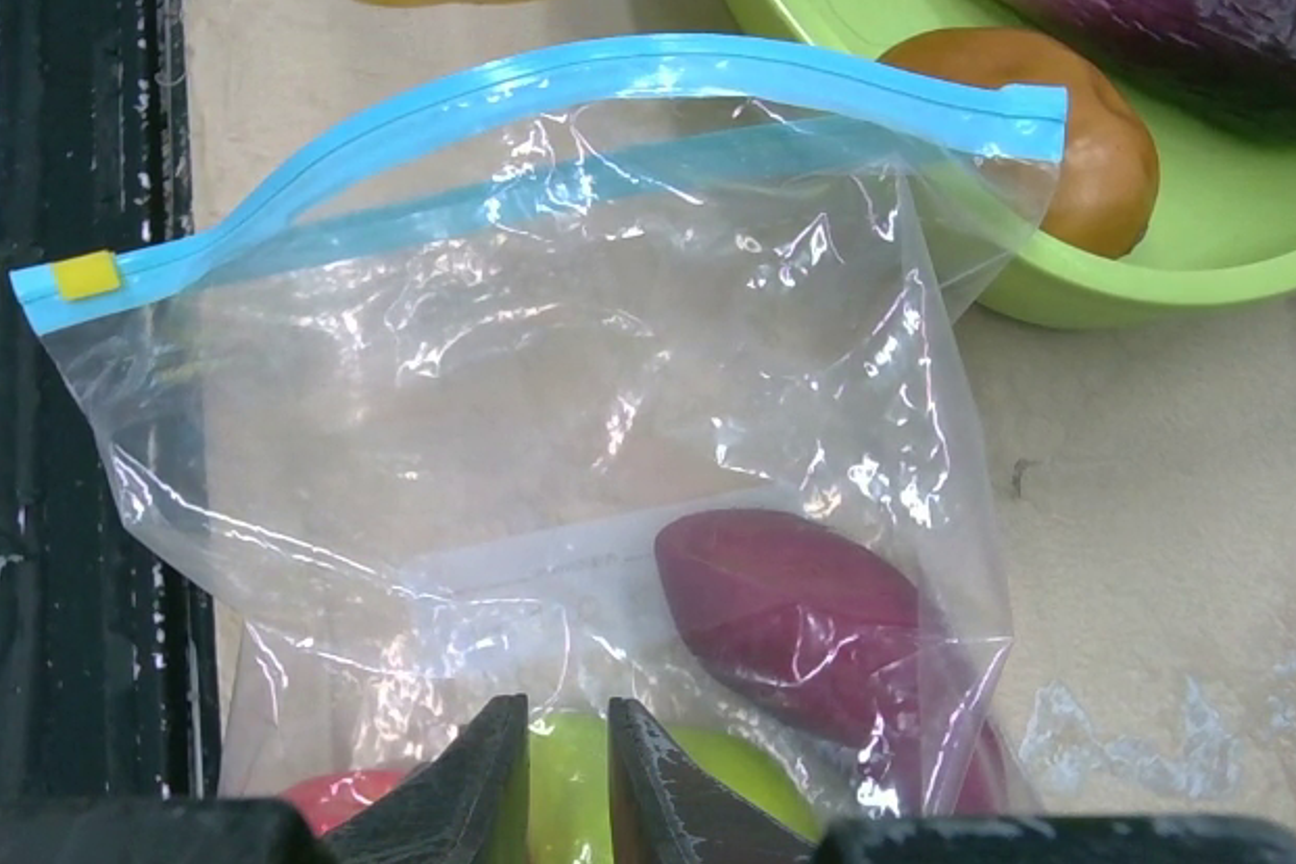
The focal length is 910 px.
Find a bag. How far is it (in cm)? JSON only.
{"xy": [547, 334], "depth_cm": 28.7}
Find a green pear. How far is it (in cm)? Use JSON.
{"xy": [566, 756], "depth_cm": 22.8}
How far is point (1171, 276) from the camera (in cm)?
19.7
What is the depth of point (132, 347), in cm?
24.7
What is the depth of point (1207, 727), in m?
0.25
